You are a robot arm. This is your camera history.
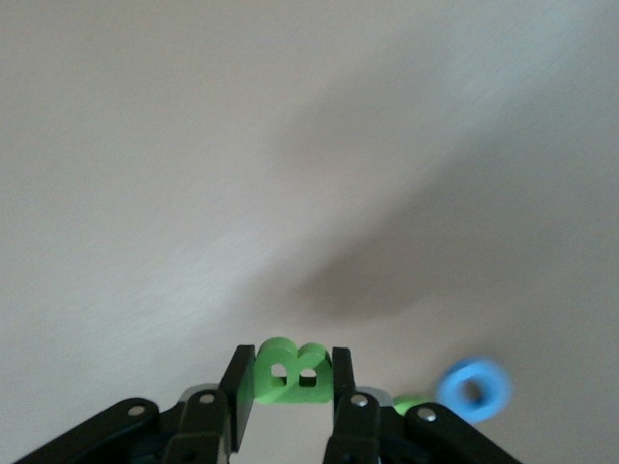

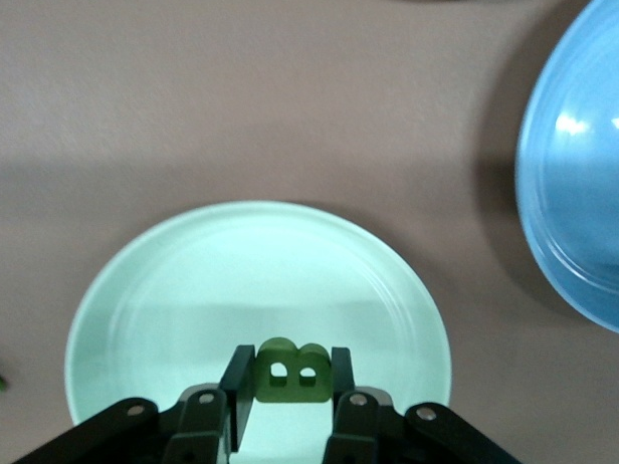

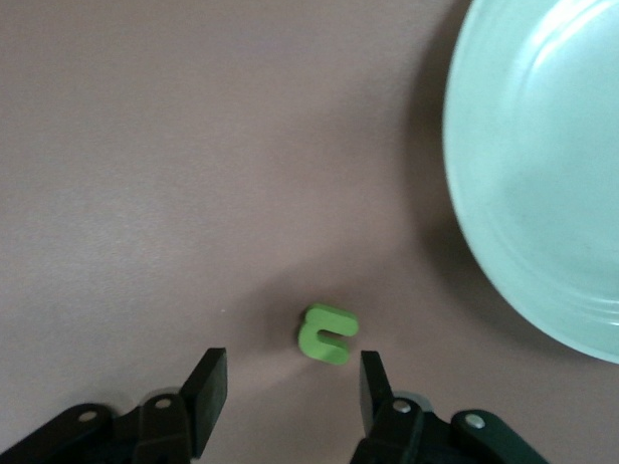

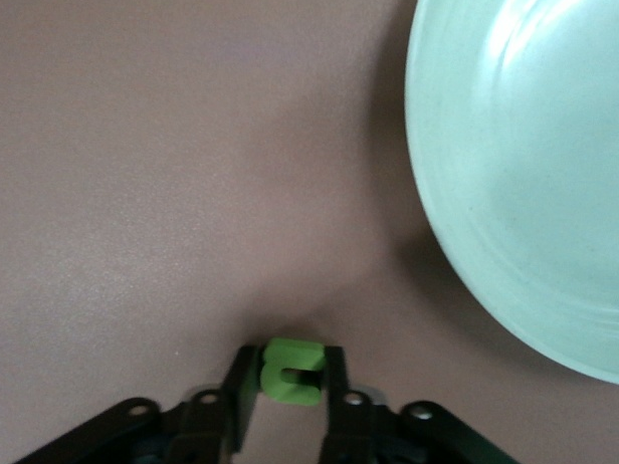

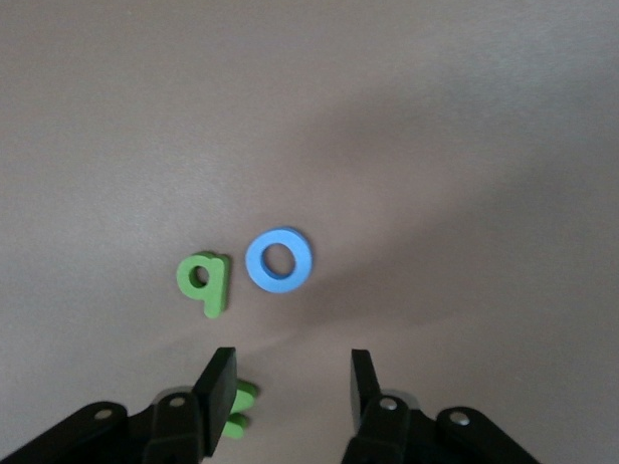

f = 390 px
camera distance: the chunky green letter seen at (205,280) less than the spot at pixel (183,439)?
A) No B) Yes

A) No

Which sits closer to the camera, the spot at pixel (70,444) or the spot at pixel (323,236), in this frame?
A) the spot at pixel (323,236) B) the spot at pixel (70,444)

B) the spot at pixel (70,444)

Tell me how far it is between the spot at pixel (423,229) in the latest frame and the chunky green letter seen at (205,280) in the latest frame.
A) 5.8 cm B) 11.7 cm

B) 11.7 cm

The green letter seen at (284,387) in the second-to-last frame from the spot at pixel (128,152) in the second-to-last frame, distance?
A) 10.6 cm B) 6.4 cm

A) 10.6 cm

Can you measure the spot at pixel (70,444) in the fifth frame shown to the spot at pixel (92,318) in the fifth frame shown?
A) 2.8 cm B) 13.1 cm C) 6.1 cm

B) 13.1 cm

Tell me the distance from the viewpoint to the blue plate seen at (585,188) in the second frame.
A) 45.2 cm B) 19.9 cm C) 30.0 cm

B) 19.9 cm

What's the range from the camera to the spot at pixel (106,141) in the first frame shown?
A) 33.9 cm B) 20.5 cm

B) 20.5 cm

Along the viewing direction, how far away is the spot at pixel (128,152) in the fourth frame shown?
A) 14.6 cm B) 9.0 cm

A) 14.6 cm

